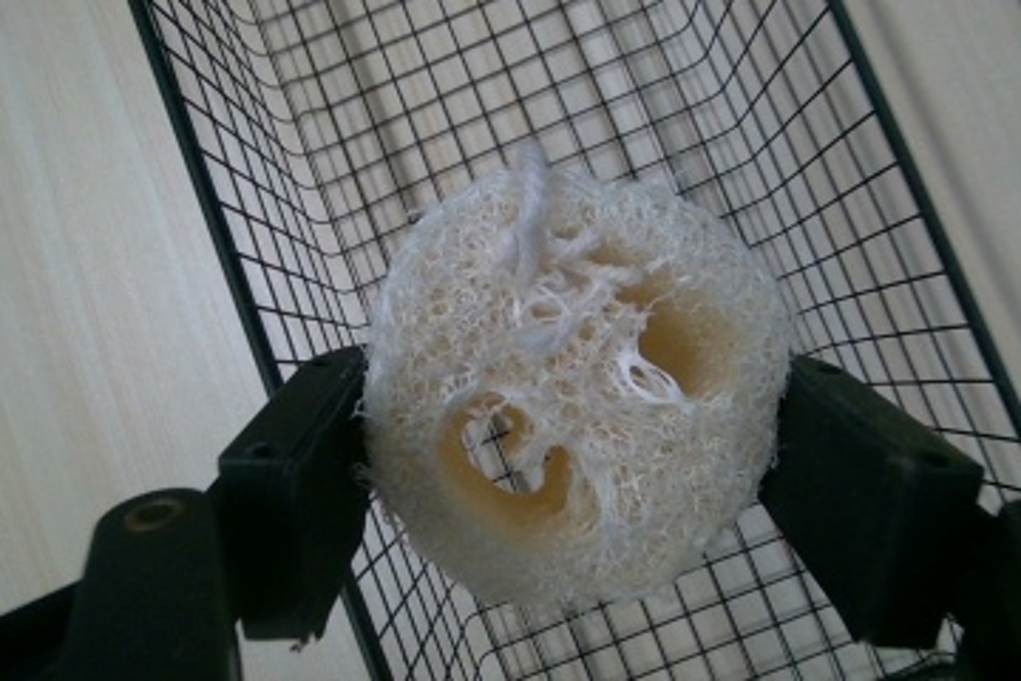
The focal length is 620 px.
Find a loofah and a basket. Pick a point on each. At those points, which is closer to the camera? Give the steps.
Loofah: pixel (577, 344), depth ≈ 6.8 cm
Basket: pixel (353, 106), depth ≈ 21.9 cm
Comparison: 6.8 < 21.9
Answer: loofah
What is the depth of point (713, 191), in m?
0.208
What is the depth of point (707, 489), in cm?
7.1
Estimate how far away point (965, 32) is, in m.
0.205
